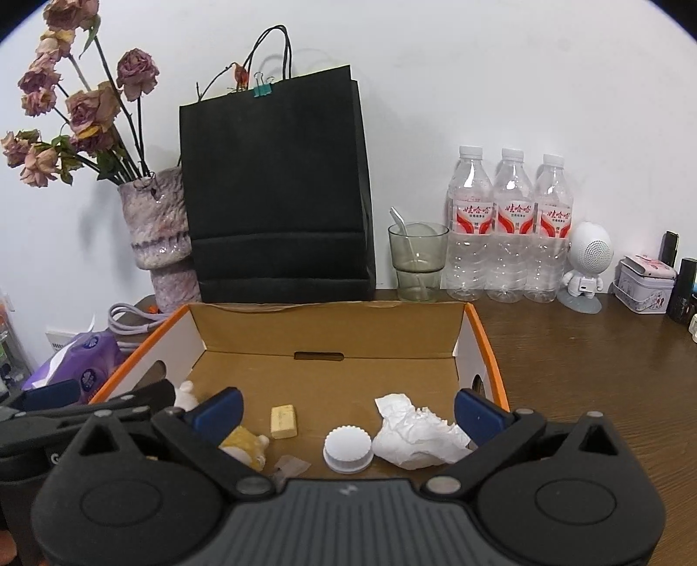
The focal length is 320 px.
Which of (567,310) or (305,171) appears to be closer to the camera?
(305,171)

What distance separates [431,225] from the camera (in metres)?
0.477

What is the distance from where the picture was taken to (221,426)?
0.106 meters

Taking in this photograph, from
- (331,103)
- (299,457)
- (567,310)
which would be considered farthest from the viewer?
(567,310)

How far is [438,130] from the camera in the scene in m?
0.402

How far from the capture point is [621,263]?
1.391ft

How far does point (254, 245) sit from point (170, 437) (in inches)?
14.86

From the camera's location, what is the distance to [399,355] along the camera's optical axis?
0.357 meters

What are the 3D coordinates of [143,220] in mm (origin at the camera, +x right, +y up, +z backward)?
(-314, 141, -406)

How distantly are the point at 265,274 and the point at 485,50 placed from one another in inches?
18.36

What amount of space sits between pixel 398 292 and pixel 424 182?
0.174 meters

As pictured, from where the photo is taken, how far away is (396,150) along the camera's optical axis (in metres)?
0.429

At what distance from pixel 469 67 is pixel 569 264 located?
0.340 metres

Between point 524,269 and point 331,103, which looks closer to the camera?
point 331,103

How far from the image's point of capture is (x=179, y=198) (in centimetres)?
42.8

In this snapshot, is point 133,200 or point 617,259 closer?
point 133,200

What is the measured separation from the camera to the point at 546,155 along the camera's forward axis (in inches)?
14.22

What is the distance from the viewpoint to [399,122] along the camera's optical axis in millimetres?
406

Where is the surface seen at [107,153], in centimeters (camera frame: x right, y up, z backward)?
(-36.0, 23.7, -33.4)

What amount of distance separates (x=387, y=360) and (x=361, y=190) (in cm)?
19.7

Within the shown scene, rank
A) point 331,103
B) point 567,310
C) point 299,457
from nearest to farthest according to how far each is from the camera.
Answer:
point 299,457
point 331,103
point 567,310

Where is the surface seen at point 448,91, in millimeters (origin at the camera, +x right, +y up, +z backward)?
(141, 317, -369)

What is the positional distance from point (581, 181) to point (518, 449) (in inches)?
20.42
